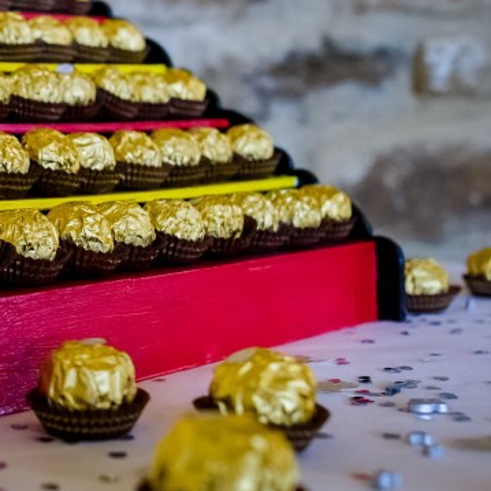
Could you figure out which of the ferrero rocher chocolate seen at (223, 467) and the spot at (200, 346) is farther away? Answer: The spot at (200, 346).
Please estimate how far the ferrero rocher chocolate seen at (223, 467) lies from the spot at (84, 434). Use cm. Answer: 8.0 centimeters.
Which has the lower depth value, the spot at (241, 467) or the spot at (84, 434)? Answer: The spot at (241, 467).
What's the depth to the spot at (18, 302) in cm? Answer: 50.1 centimeters.
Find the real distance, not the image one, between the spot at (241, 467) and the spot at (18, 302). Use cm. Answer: 12.5 centimeters.
